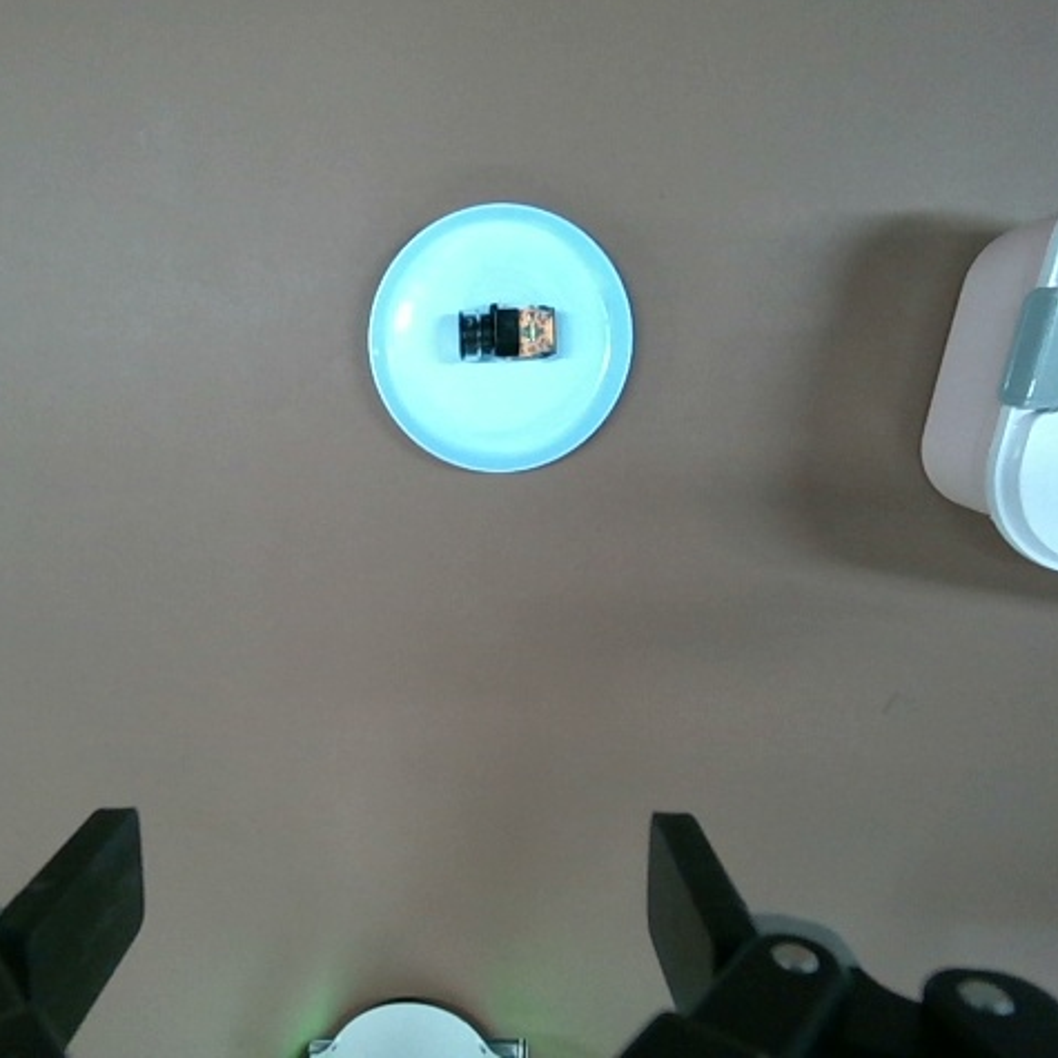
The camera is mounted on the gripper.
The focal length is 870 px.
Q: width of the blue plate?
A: 0.185 meters.
